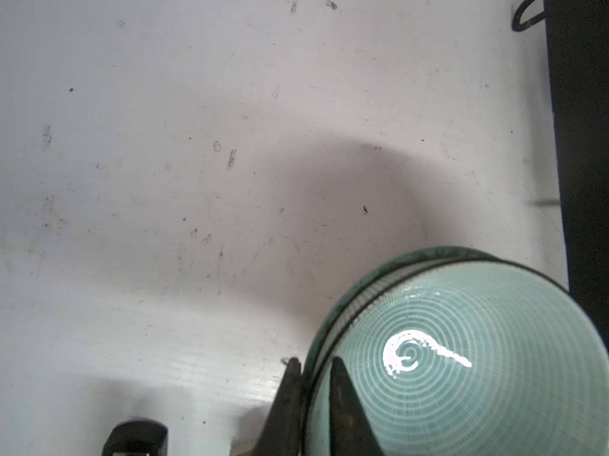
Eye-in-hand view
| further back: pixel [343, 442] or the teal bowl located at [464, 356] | The teal bowl located at [464, 356]. |
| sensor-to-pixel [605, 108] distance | 11.6 cm. |
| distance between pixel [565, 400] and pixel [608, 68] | 14.1 cm. |
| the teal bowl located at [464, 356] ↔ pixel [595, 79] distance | 14.3 cm. |
